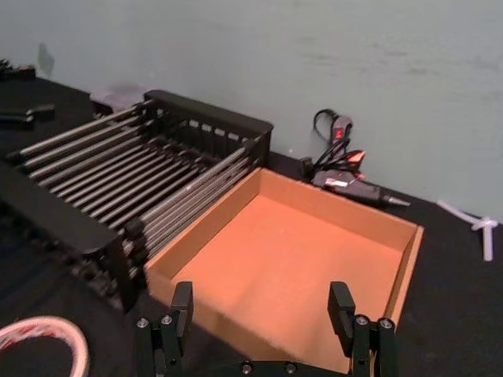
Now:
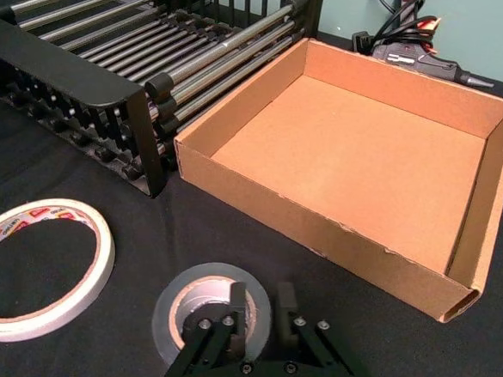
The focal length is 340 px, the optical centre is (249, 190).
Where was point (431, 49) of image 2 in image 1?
[359, 175]
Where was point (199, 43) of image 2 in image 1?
[173, 167]
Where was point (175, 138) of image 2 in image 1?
[145, 265]
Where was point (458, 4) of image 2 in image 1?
[377, 141]
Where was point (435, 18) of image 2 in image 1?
[361, 151]
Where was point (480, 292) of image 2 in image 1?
out of view
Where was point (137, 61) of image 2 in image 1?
[120, 184]
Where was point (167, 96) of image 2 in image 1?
[139, 234]
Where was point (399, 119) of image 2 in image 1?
[335, 235]
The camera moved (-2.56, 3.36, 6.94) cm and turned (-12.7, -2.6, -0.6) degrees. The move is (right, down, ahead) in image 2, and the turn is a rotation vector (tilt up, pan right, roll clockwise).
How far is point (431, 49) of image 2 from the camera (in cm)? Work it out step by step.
Match in image 1: (359, 175)
Lens distortion: small
Corrected for the turn = (359, 175) rotated by (12.7, 2.6, 0.6) degrees = (381, 98)
Shift in x = 381 − 431 = -50 px
Pixels from centre = 381 − 249 = 132 px
Depth = (focal length × move right − pixels from centre × move ahead) ÷ shift = (340 × (-2.56) − 132 × 6.94) ÷ (-50) = (-870.4 − 916.08) ÷ (-50) = -1786.48 ÷ (-50) = 35.7 cm
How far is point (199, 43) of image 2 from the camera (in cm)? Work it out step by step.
Match in image 1: (173, 167)
Lens distortion: small
Corrected for the turn = (173, 167) rotated by (12.7, 2.6, 0.6) degrees = (187, 89)
Shift in y = 89 − 43 = 46 px
Pixels from centre = 89 − 190 = -101 px
Depth = (focal length × move down − pixels from centre × move ahead) ÷ shift = (340 × 3.36 − (-101) × 6.94) ÷ 46 = (1142.4 − (-700.94)) ÷ 46 = 1843.34 ÷ 46 = 40.1 cm
